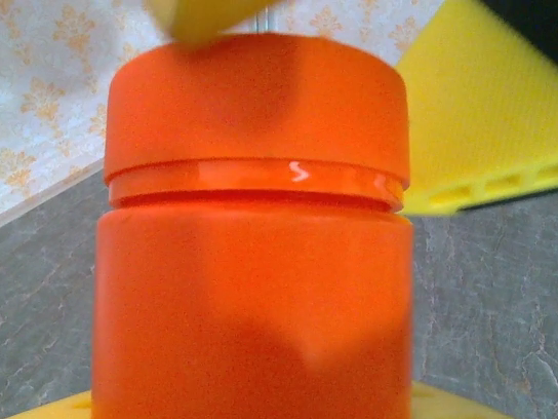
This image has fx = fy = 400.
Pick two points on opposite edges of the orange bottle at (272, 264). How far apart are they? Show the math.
Physical span ≈ 4.9 cm
Endpoints: (98, 262), (411, 266)
Span in pixels = √((411 - 98)² + (266 - 262)²) = 313 px
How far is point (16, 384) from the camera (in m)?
0.331
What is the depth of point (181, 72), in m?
0.055
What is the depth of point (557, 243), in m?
0.409
